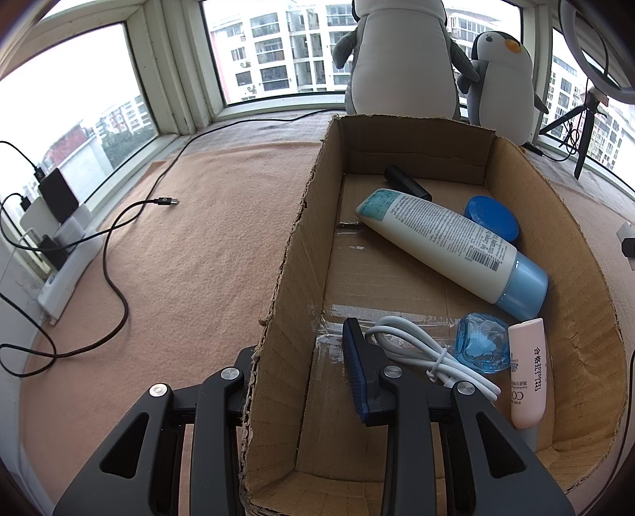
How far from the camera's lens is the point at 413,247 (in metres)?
0.14

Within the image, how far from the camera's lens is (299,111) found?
1.314 feet

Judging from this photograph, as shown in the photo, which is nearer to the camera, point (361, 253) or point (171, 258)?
point (361, 253)

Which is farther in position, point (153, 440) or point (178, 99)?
point (178, 99)

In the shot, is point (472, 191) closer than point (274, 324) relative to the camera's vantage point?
No

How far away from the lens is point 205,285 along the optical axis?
167mm

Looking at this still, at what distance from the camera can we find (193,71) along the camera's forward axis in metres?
0.33

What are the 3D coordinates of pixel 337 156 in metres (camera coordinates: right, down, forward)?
(0.021, -0.090, 0.190)

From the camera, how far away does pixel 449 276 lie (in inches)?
5.16

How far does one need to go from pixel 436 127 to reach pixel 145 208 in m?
0.34

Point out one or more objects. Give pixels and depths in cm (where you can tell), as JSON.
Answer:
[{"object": "white tube", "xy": [447, 242], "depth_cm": 13.0}, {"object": "cardboard box", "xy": [289, 254], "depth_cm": 9.3}, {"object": "taller plush penguin", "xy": [400, 60]}]

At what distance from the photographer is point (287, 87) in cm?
40.5

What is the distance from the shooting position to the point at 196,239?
20.0 centimetres

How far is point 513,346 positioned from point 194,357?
7.13 inches

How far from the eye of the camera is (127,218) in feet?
0.81

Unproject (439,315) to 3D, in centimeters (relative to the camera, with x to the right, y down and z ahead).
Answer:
(7.5, 3.0, 13.0)

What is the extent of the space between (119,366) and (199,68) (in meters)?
0.53

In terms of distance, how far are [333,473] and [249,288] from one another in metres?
0.12
